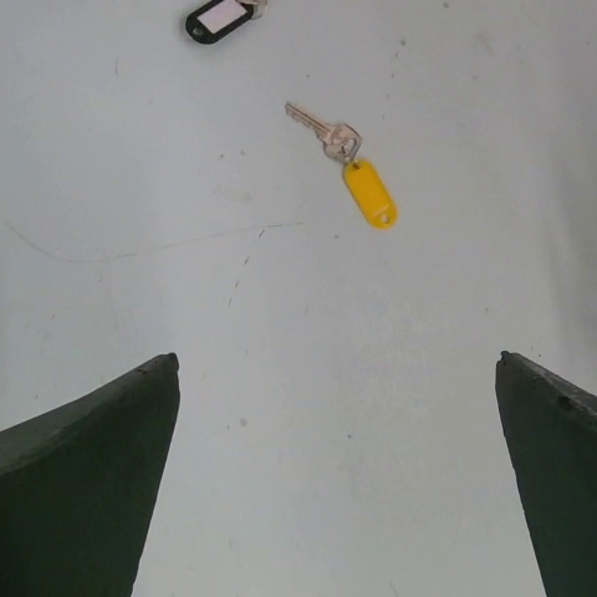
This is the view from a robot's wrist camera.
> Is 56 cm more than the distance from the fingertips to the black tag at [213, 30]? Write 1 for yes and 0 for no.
1
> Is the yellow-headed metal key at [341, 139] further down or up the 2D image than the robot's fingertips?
up
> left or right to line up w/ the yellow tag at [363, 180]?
right
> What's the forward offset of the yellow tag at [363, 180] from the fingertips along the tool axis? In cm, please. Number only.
20.4
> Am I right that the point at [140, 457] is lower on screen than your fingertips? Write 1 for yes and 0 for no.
1
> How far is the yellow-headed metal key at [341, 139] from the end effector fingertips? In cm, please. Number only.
23.6
